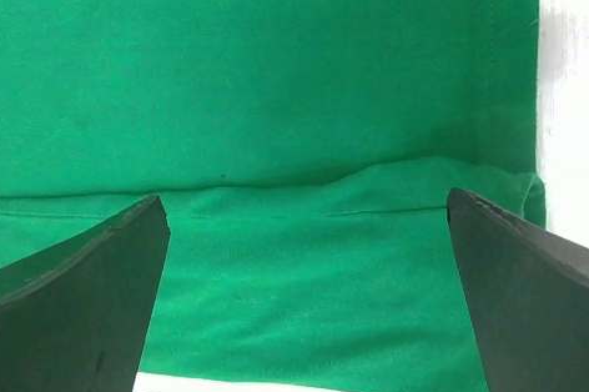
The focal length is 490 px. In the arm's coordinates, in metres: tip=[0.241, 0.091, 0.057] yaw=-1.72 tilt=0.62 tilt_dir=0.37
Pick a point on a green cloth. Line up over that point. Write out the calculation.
Green cloth: at (276, 35)
Spot straight below the gripper: (347, 151)
Error right in the picture ≈ -0.028 m
Error up in the picture ≈ 0.043 m
Picture right, in the arm's axes = (cos(yaw), sin(yaw)) = (cos(-1.72), sin(-1.72)) = (-0.149, -0.989)
Picture up, in the arm's axes = (-sin(yaw), cos(yaw)) = (0.989, -0.149)
Move = error right × picture right + error up × picture up = -0.028 × (-0.149, -0.989) + 0.043 × (0.989, -0.149) = (0.047, 0.021) m
Target = tip + move = (0.241, 0.091) + (0.047, 0.021) = (0.288, 0.112) m
Length of the move = √(0.047² + 0.021²) = 0.051 m
Lined up before moving (within 0.02 m)? 0.051 ≥ 0.02, so no
